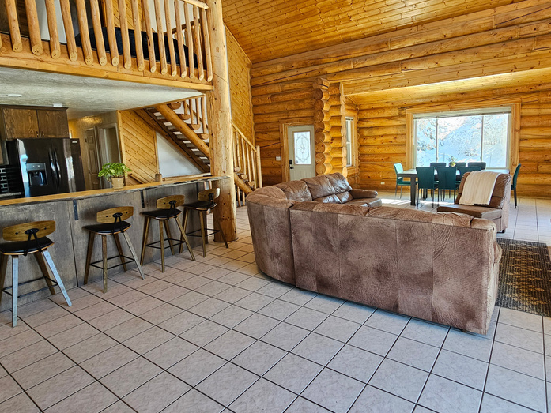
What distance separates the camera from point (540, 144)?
7144 millimetres

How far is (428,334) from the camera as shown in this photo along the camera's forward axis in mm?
2511

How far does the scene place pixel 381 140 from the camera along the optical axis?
9.35m

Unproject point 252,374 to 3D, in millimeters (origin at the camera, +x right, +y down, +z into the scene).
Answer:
(-132, 1038, 2233)

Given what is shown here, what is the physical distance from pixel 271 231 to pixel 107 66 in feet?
7.77

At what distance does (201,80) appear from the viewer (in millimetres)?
4516

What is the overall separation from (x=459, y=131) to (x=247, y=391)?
326 inches

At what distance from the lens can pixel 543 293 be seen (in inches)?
118

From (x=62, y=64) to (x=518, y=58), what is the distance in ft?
21.2

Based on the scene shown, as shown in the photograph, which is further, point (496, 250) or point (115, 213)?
point (115, 213)

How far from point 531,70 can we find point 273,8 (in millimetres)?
5073

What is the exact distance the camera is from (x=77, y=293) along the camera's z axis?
364 cm

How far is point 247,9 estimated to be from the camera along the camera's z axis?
7398mm

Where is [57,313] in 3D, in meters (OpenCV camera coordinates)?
(-1.90, 0.93, 3.23)

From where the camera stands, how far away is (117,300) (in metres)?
3.42

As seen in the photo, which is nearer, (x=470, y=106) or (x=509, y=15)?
(x=509, y=15)

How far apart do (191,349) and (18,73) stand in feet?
9.94

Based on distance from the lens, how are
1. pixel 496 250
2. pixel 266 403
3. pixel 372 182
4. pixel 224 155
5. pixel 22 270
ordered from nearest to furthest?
pixel 266 403, pixel 496 250, pixel 22 270, pixel 224 155, pixel 372 182

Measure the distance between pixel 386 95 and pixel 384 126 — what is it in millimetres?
888

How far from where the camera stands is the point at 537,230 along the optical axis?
4.87 metres

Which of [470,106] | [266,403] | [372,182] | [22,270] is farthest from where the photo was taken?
[372,182]

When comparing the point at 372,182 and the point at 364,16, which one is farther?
the point at 372,182

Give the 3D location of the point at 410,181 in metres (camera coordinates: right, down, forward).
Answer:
(2.95, -0.57, 7.28)
